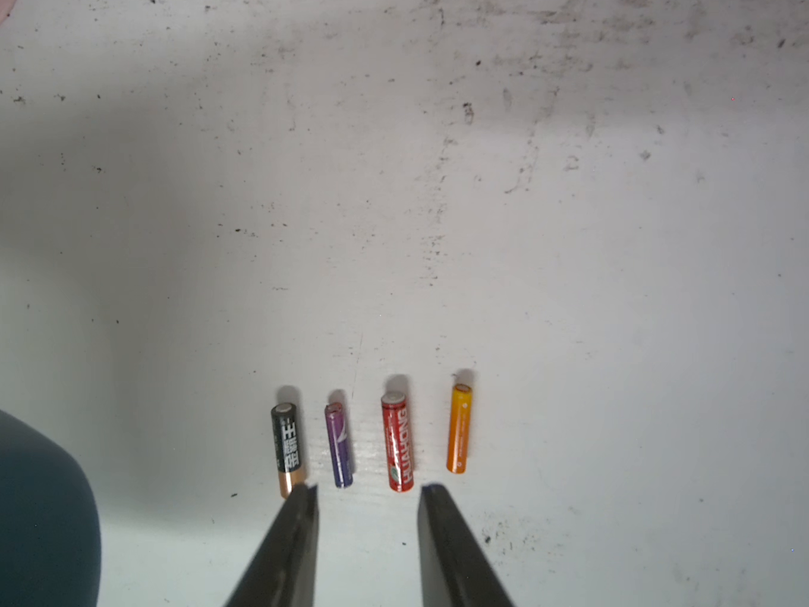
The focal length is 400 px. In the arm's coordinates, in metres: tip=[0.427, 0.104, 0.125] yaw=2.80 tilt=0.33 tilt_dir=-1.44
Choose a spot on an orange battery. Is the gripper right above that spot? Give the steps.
Orange battery: pixel (462, 393)
Going straight down, the gripper lands at: (395, 341)
Error right in the image ~ 0.034 m
Error up in the image ~ -0.021 m
Image right, in the arm's axes = (cos(yaw), sin(yaw)) = (cos(2.80), sin(2.80)) = (-0.942, 0.335)
Image up, in the arm's axes = (-sin(yaw), cos(yaw)) = (-0.335, -0.942)
Move = error right * image right + error up * image up = 0.034 * (-0.942, 0.335) + (-0.021) * (-0.335, -0.942) = (-0.025, 0.031) m
Goal = tip + move = (0.427, 0.104) + (-0.025, 0.031) = (0.402, 0.135) m
Distance to move = sqrt((-0.025)**2 + 0.031**2) = 0.040 m
Lined up (within 0.02 m)? 0.040 >= 0.02, so no
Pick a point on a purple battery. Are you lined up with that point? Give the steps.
Purple battery: pixel (335, 411)
Going straight down, the gripper lands at: (395, 341)
Error right in the image ~ -0.031 m
Error up in the image ~ -0.035 m
Image right, in the arm's axes = (cos(yaw), sin(yaw)) = (cos(2.80), sin(2.80)) = (-0.942, 0.335)
Image up, in the arm's axes = (-sin(yaw), cos(yaw)) = (-0.335, -0.942)
Move = error right * image right + error up * image up = -0.031 * (-0.942, 0.335) + (-0.035) * (-0.335, -0.942) = (0.041, 0.023) m
Goal = tip + move = (0.427, 0.104) + (0.041, 0.023) = (0.468, 0.127) m
Distance to move = sqrt(0.041**2 + 0.023**2) = 0.047 m
Lined up (within 0.02 m)? 0.047 >= 0.02, so no
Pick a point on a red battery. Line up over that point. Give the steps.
Red battery: pixel (394, 411)
Going straight down, the gripper lands at: (395, 341)
Error right in the image ~ 0.001 m
Error up in the image ~ -0.030 m
Image right, in the arm's axes = (cos(yaw), sin(yaw)) = (cos(2.80), sin(2.80)) = (-0.942, 0.335)
Image up, in the arm's axes = (-sin(yaw), cos(yaw)) = (-0.335, -0.942)
Move = error right * image right + error up * image up = 0.001 * (-0.942, 0.335) + (-0.030) * (-0.335, -0.942) = (0.009, 0.029) m
Goal = tip + move = (0.427, 0.104) + (0.009, 0.029) = (0.436, 0.133) m
Distance to move = sqrt(0.009**2 + 0.029**2) = 0.030 m
Lined up before the move (within 0.02 m)? 0.030 >= 0.02, so no
